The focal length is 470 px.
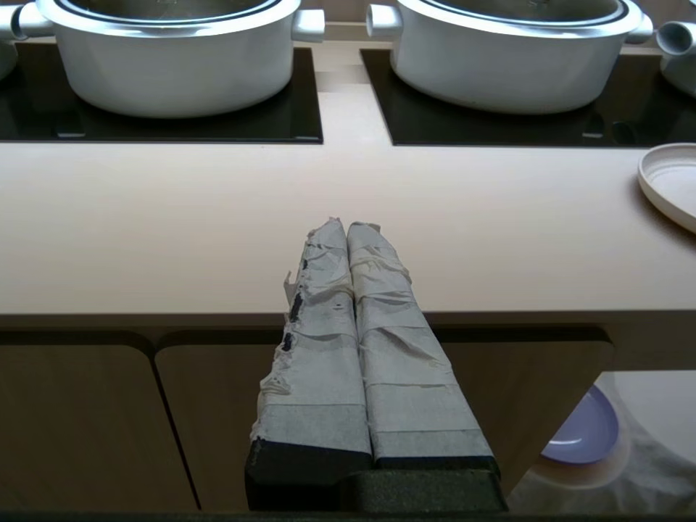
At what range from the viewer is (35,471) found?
19.02 inches

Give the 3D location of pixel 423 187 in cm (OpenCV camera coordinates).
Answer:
(7.9, -7.8, 51.6)

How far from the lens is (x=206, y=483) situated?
0.538 meters

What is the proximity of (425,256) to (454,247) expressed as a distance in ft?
0.103

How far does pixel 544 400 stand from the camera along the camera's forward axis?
470mm

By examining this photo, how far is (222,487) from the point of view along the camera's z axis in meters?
0.548

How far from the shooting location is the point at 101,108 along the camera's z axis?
0.585 meters

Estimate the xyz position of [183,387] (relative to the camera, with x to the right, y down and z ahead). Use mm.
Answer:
(-146, 112, 408)

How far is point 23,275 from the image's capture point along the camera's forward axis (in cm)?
37.3

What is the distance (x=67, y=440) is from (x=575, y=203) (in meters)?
0.575

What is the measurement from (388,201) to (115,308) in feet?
0.913

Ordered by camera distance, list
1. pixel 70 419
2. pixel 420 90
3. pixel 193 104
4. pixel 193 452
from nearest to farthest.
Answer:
pixel 70 419
pixel 193 452
pixel 193 104
pixel 420 90

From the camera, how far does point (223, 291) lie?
1.234 ft

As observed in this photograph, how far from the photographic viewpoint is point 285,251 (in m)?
0.420

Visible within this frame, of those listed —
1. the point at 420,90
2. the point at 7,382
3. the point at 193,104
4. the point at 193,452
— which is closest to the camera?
the point at 7,382

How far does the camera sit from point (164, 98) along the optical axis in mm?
554

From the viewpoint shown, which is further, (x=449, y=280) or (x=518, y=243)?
(x=518, y=243)

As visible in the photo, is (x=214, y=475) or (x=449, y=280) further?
(x=214, y=475)

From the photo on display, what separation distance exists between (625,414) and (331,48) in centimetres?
79.2

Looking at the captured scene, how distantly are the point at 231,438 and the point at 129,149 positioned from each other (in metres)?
0.346

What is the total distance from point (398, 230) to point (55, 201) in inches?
13.43

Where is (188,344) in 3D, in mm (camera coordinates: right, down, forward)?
(-128, 67, 369)

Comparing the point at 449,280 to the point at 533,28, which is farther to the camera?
the point at 533,28
